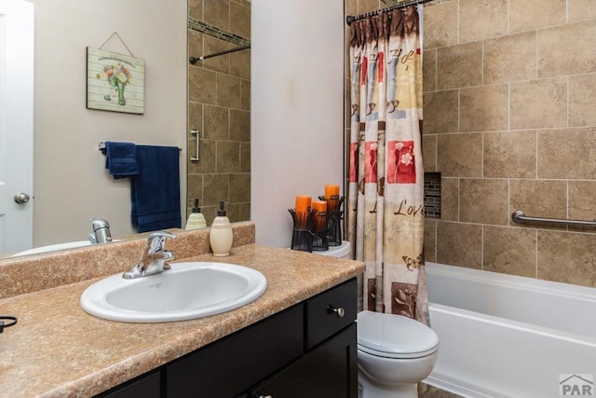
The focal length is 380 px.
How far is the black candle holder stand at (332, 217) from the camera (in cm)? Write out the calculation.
Opposite edges: (331, 195), (335, 246)
Physical size ≈ 26.4 cm
Apparent size = √((335 − 331)² + (246 − 195)²) = 51 px
Distance = focal length × physical size ÷ apparent size = 380 × 26.4 ÷ 51 = 196.7 cm
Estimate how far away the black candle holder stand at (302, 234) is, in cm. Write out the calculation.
Opposite edges: (293, 208), (295, 250)
Physical size ≈ 19.8 cm
Apparent size = √((295 − 293)² + (250 − 208)²) = 42 px
Distance = focal length × physical size ÷ apparent size = 380 × 19.8 ÷ 42 = 179.1 cm
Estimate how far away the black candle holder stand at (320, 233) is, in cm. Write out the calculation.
Opposite edges: (319, 213), (320, 251)
Physical size ≈ 19.0 cm
Apparent size = √((320 − 319)² + (251 − 213)²) = 38 px
Distance = focal length × physical size ÷ apparent size = 380 × 19.0 ÷ 38 = 190.0 cm
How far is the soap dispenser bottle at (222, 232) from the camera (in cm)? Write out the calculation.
Opposite edges: (221, 201), (221, 256)
Physical size ≈ 20.3 cm
Apparent size = 256 − 201 = 55 px
Distance = focal length × physical size ÷ apparent size = 380 × 20.3 ÷ 55 = 140.3 cm
